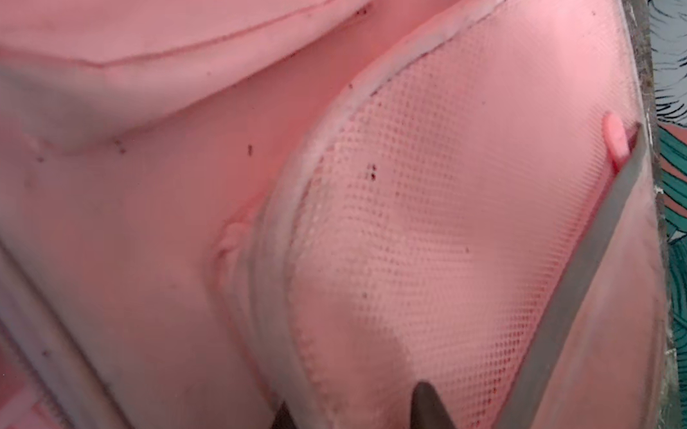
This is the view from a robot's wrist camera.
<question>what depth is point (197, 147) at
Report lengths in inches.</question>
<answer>About 3.7 in.</answer>
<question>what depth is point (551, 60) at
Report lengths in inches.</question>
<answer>About 6.5 in.</answer>
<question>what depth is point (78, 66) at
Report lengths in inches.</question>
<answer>About 3.0 in.</answer>
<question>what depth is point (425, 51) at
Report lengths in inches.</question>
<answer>About 4.3 in.</answer>
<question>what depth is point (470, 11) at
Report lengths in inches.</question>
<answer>About 5.0 in.</answer>
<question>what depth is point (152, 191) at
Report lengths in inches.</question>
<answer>About 3.5 in.</answer>
